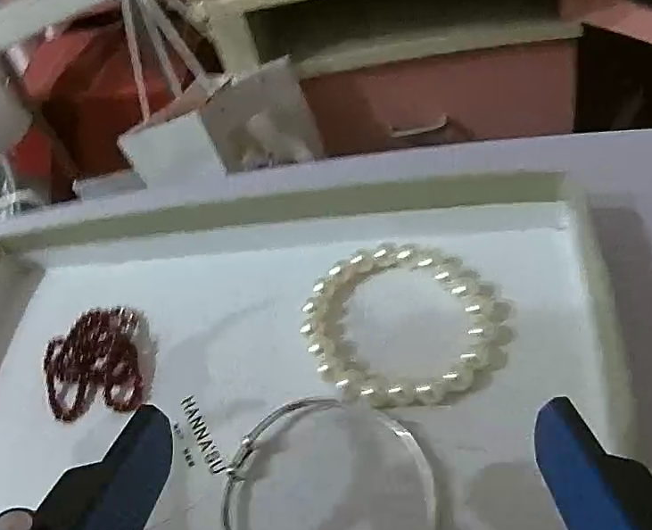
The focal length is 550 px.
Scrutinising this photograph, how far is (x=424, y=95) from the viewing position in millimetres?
590

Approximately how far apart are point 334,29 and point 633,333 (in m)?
0.497

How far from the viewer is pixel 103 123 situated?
1.940 feet

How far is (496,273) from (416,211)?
41mm

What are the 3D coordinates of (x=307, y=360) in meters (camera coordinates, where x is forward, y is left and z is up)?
(0.200, 0.007, -0.035)

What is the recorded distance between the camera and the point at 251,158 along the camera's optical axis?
561mm

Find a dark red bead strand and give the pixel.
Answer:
(94, 367)

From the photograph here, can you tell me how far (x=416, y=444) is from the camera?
167mm

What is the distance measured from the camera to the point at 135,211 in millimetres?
249

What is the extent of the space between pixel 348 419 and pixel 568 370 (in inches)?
3.00

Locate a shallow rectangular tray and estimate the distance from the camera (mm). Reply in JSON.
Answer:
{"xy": [590, 255], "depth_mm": 176}

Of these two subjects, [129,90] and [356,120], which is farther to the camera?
[356,120]

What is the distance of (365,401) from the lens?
0.182 metres

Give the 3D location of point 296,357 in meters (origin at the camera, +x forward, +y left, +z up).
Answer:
(0.202, 0.011, -0.034)

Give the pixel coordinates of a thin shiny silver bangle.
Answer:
(330, 505)

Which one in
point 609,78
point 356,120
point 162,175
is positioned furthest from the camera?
point 609,78

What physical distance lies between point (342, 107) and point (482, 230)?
0.424 meters

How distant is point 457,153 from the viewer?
254 mm

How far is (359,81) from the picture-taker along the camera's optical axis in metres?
0.578

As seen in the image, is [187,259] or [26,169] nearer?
[187,259]
